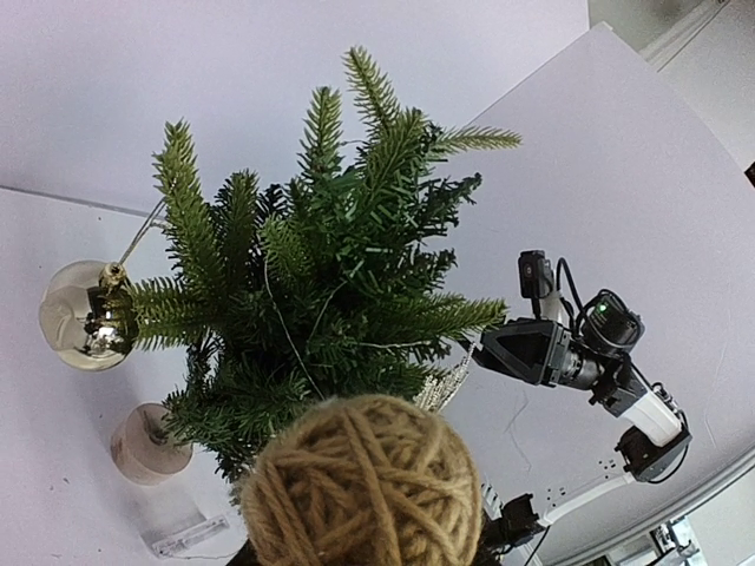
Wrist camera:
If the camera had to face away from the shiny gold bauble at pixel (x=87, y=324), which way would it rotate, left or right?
right

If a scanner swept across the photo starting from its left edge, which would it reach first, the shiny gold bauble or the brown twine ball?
the shiny gold bauble

